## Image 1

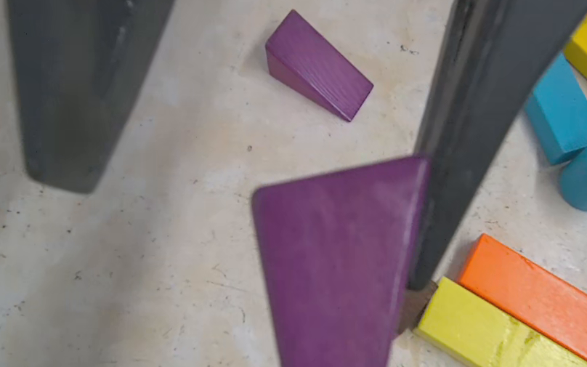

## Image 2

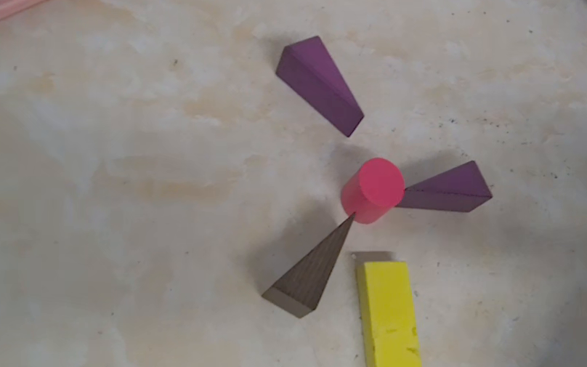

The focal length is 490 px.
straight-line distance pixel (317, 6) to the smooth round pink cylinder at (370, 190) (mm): 146
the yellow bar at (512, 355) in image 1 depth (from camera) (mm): 222
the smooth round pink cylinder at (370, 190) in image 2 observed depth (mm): 284
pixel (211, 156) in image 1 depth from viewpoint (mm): 276
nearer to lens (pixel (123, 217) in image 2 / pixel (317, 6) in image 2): pixel (123, 217) in image 2
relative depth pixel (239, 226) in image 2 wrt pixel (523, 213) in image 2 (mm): -59
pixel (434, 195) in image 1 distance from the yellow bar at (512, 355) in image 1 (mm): 187
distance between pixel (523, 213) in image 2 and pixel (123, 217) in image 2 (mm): 269
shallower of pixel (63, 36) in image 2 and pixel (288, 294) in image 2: pixel (288, 294) in image 2
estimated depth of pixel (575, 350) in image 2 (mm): 317
